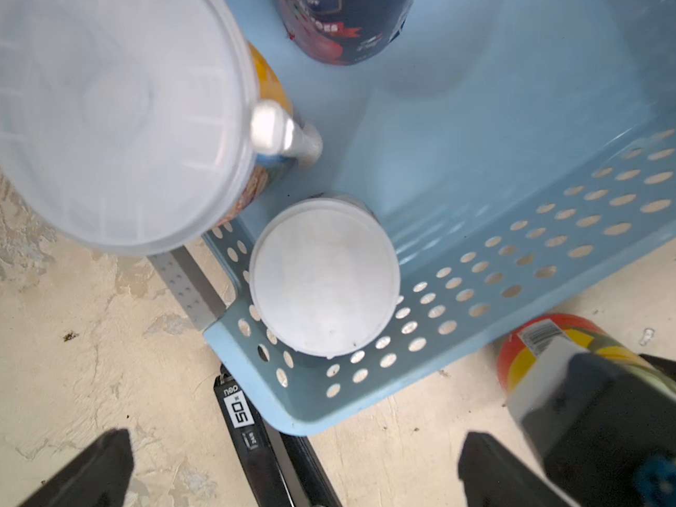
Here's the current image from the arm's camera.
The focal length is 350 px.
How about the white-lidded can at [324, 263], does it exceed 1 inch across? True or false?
True
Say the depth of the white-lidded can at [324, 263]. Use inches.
The depth is 5.8 inches.
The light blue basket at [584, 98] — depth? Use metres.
0.190 metres.
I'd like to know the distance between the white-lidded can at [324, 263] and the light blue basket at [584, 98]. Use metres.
roughly 0.172 metres
